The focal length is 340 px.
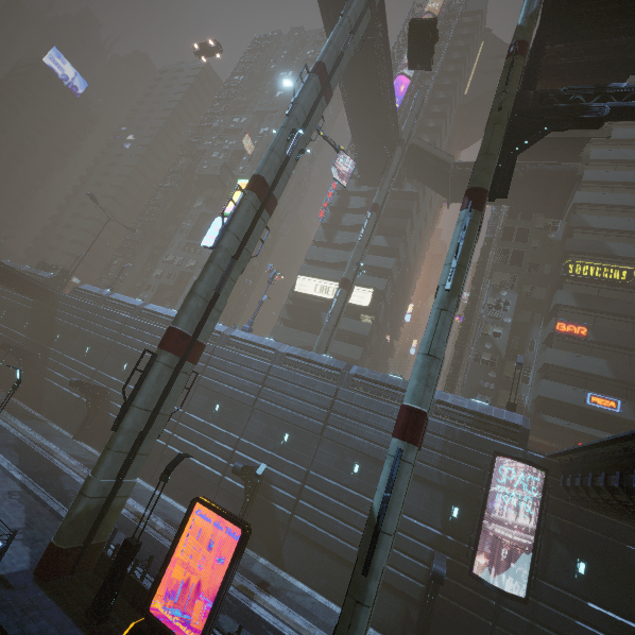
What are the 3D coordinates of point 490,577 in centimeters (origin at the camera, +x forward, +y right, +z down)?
(1814, 914, 1376)

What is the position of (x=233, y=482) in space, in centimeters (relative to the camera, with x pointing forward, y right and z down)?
(2437, -609, 1186)

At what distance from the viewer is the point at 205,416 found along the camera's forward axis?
27.5 meters

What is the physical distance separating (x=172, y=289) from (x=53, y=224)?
143 feet

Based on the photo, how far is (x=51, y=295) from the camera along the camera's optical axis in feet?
133

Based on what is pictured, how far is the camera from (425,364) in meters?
11.2

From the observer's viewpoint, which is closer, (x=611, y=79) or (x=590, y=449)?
(x=590, y=449)

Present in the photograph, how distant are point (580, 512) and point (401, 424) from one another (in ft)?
49.6

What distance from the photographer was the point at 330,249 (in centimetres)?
4705

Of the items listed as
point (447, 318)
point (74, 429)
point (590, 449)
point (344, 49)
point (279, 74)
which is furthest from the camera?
point (279, 74)

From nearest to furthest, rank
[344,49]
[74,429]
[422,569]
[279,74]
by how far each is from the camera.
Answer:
[422,569]
[344,49]
[74,429]
[279,74]

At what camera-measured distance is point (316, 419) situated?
24490 mm

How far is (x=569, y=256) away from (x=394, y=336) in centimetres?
2357

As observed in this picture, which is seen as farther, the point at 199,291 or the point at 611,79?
the point at 611,79

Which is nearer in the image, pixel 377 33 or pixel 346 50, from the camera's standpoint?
pixel 346 50

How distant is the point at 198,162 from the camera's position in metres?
65.6

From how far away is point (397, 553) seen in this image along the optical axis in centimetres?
1971

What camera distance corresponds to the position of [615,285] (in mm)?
31294

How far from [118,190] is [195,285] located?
73890mm

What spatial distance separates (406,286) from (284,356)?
94.5 ft

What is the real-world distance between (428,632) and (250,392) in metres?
17.8

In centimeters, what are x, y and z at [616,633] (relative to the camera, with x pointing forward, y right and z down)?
(1595, 1385, 1464)

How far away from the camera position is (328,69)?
829 inches
